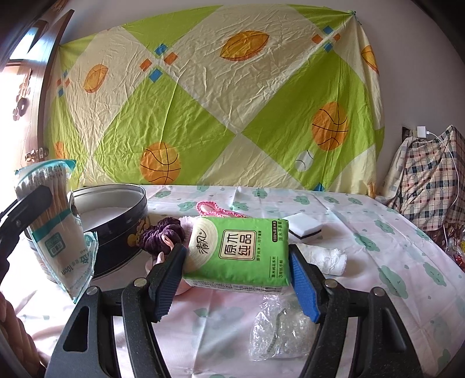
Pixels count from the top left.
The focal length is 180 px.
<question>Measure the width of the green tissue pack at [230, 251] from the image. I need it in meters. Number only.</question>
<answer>0.063</answer>
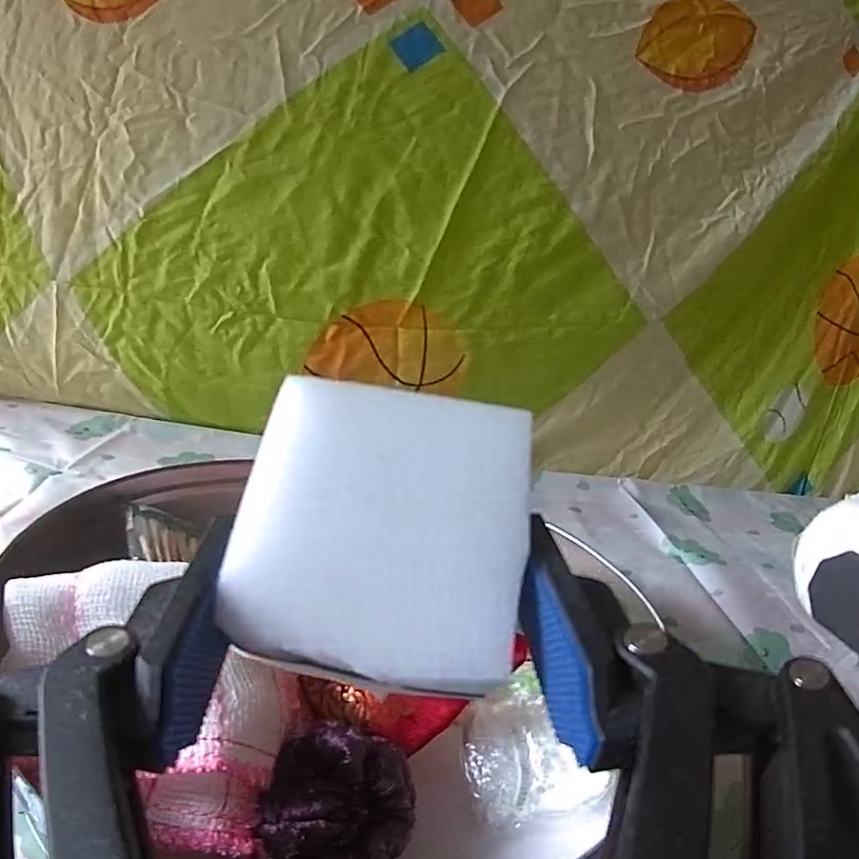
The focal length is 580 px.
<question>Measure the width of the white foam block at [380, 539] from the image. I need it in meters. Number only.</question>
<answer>0.053</answer>
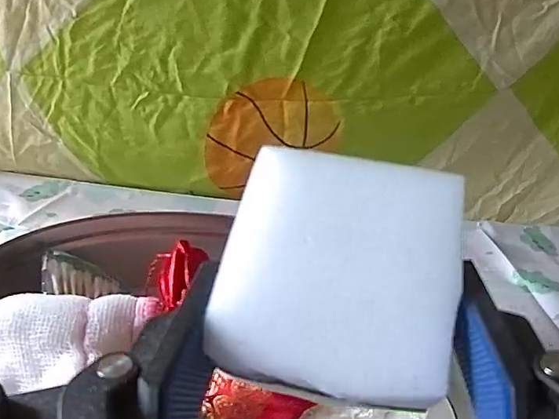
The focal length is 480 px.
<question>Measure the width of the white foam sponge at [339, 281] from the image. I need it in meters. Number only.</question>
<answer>0.053</answer>
